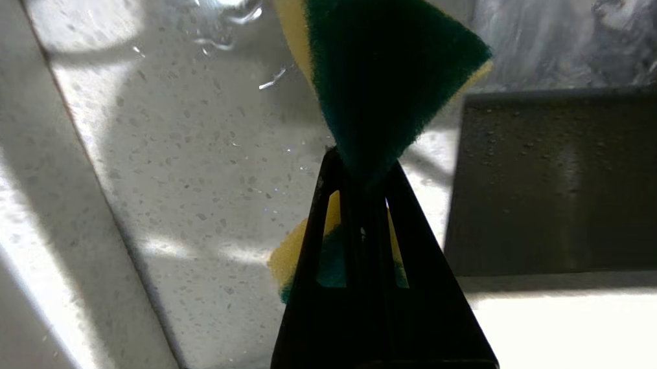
Length of the straight line joining pixel (601, 349) and pixel (285, 56) (mm)? Number only. -> 259
Length of the straight line joining pixel (495, 224) and pixel (609, 337) (mm)? Number only. -> 93
Length of the straight line joining pixel (182, 344) and pixel (267, 74) (mm)? Number only. -> 181
Could you figure out which of pixel (601, 349) and pixel (215, 183) is farther away? -> pixel (601, 349)
What's the camera depth reading for pixel (495, 224) (mm)? Number only. -> 276
From the camera, how far is pixel (267, 74) (mm)? Number only. -> 164
Which is farther away in this picture, pixel (285, 56) or pixel (609, 337)? -> pixel (609, 337)
Judge whether pixel (182, 344) lies more than 200 mm away from the camera. -> yes
